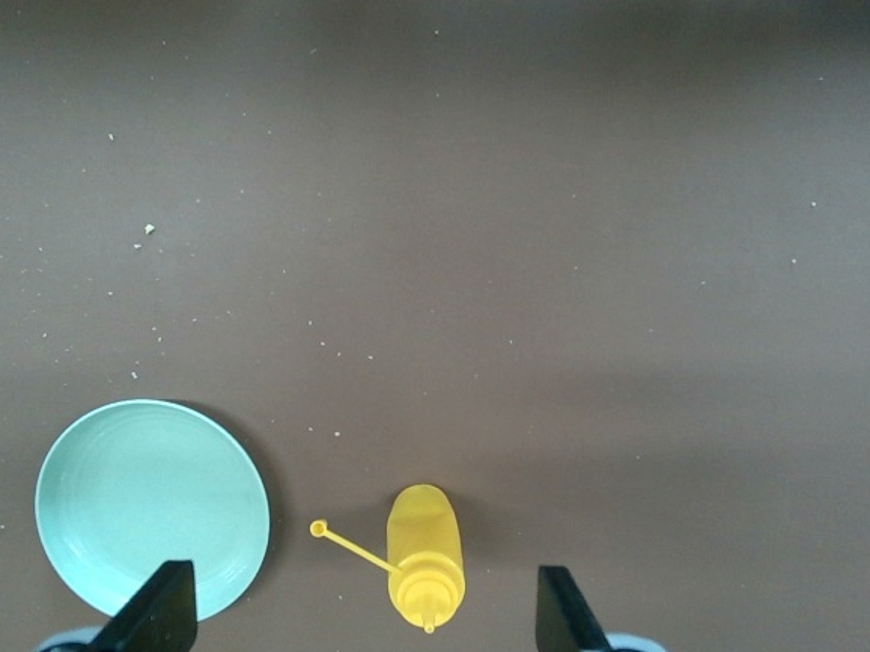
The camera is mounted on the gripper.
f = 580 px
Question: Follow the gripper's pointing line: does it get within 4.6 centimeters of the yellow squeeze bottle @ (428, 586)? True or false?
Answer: False

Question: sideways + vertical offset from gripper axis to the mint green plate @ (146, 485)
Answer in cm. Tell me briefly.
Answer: Go 21.4 centimeters to the left and 8.4 centimeters down.

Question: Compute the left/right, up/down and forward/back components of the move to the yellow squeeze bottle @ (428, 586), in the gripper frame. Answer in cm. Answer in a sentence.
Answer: It's 2.3 centimeters to the right, 9.3 centimeters down and 17.2 centimeters forward in the gripper's frame.

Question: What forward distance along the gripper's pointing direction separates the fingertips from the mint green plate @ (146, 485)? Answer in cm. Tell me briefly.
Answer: 33.2 centimeters from the fingertips.

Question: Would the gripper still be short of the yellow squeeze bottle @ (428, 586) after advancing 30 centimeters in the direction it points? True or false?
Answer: False

